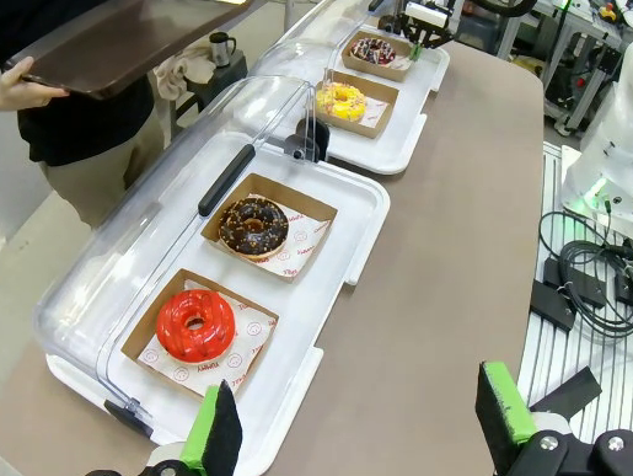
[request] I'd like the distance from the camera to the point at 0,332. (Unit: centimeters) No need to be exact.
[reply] 135 cm
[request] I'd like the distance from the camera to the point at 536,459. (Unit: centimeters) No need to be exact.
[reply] 9 cm
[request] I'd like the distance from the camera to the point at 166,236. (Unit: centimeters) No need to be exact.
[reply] 39 cm
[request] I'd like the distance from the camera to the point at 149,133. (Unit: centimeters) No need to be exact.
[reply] 94 cm
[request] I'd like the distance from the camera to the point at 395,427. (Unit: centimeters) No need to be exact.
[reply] 48 cm
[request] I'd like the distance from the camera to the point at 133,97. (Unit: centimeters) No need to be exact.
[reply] 82 cm
